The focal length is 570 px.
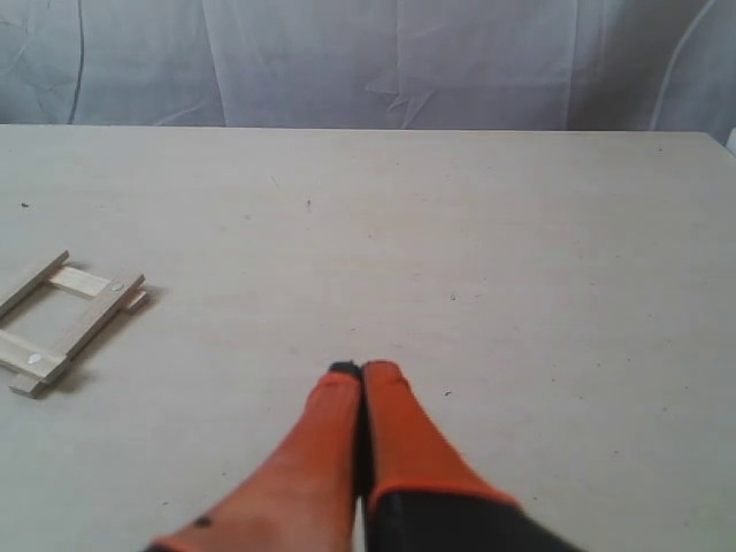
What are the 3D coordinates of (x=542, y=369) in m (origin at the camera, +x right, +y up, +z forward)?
(0.111, -0.074, 0.359)

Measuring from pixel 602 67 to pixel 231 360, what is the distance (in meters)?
0.61

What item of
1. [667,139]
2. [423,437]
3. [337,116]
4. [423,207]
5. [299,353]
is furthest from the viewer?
[337,116]

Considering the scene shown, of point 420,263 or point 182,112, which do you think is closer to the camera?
point 420,263

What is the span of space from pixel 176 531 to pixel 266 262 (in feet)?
0.73

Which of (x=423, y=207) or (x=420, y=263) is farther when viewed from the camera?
(x=423, y=207)

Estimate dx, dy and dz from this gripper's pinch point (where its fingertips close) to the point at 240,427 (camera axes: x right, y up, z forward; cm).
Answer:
(-7.1, -6.8, 20.5)

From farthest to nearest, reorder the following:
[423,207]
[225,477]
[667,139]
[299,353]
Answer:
[667,139] → [423,207] → [299,353] → [225,477]

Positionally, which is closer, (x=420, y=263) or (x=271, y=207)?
(x=420, y=263)

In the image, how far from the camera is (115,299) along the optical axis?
400mm

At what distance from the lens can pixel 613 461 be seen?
305mm

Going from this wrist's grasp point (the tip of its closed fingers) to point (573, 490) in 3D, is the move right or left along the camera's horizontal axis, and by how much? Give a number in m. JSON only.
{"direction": "right", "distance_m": 0.106}

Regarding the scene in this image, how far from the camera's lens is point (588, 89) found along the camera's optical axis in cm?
75.0

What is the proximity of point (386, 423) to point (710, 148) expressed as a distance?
678 millimetres

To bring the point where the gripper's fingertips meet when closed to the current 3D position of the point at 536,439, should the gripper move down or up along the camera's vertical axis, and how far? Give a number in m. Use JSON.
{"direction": "down", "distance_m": 0.073}

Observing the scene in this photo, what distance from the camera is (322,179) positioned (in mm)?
581

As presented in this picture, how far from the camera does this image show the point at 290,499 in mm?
69

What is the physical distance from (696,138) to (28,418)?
2.288 feet

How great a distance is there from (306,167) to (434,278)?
23.1 cm

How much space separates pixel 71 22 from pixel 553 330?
744 mm

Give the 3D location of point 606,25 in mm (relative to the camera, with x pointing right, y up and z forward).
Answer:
(294, 277, 702)

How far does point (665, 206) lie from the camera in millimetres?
528

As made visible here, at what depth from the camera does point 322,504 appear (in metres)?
0.07

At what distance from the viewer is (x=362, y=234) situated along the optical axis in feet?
1.62

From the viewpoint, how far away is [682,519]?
279mm

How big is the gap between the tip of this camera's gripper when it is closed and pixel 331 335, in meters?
0.27

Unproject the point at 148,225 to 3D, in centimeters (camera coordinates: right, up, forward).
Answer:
(-19.4, 2.3, 50.7)
